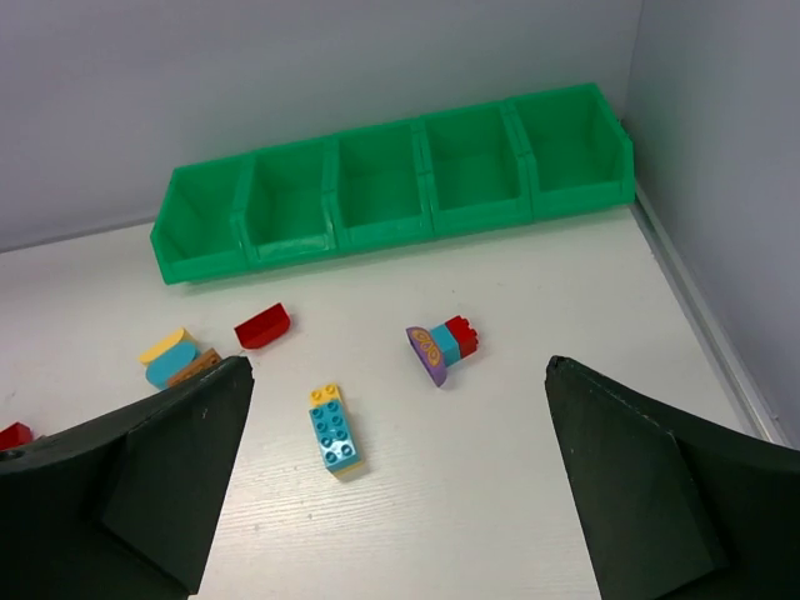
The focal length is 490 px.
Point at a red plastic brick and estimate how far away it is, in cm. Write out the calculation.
Pixel: (270, 324)
Edge pixels: (241, 341), (286, 315)
Size in pixels = √((286 - 241)² + (341 - 315)²) = 52 px
Real size ≈ 6.0 cm
Depth = focal length · real size / size in pixels = 490 · 6.0 / 52 = 56.5 cm
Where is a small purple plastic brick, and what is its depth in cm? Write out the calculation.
Pixel: (423, 344)
Edge pixels: (413, 327), (444, 379)
Size in pixels = √((444 - 413)² + (379 - 327)²) = 61 px
Real size ≈ 6.2 cm
Depth = focal length · real size / size in pixels = 490 · 6.2 / 61 = 49.8 cm
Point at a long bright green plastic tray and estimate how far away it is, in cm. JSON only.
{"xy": [545, 155], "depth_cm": 68.5}
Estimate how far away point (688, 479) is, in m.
0.07
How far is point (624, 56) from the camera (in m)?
0.65
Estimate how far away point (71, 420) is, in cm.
57.7
